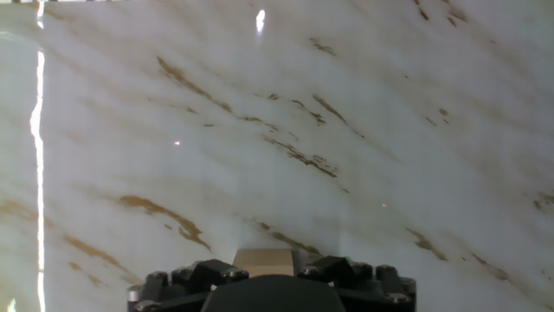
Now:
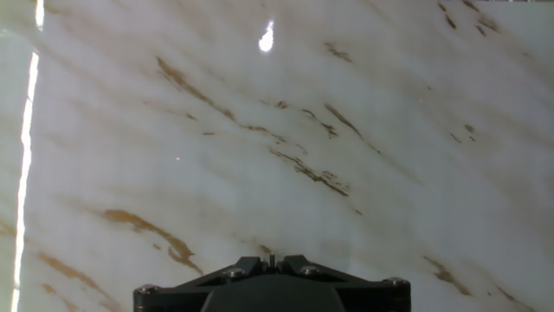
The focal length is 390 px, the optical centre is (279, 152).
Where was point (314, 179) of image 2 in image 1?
[306, 163]
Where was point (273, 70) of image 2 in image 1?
[265, 65]
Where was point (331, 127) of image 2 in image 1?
[318, 116]
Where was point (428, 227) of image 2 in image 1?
[407, 201]
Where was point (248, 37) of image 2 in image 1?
[241, 36]
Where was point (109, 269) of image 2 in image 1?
[125, 249]
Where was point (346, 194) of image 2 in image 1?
[335, 175]
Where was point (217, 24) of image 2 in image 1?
[211, 24]
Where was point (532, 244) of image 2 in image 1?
[500, 213]
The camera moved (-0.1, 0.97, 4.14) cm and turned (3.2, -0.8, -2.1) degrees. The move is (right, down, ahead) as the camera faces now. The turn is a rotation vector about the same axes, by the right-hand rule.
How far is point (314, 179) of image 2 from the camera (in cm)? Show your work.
Match in image 1: (306, 163)
Lens distortion: small
Corrected for the turn = (306, 163) rotated by (-3.2, 0.8, 2.1) degrees = (311, 186)
Parallax in y = 186 - 179 = 7 px, too small to triangulate
Depth ≈ 37.8 cm
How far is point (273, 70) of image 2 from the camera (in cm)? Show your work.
Match in image 1: (265, 65)
Lens distortion: small
Corrected for the turn = (265, 65) rotated by (-3.2, 0.8, 2.1) degrees = (273, 87)
Parallax in y = 87 - 70 = 17 px
Pixels from centre = 87 - 152 = -65 px
Depth = (focal length * move down - pixels from centre * move ahead) / parallax = (390 * 0.97 - (-65) * 4.14) / 17 = (378.3 - (-269.1)) / 17 = 647.4 / 17 = 38.1 cm
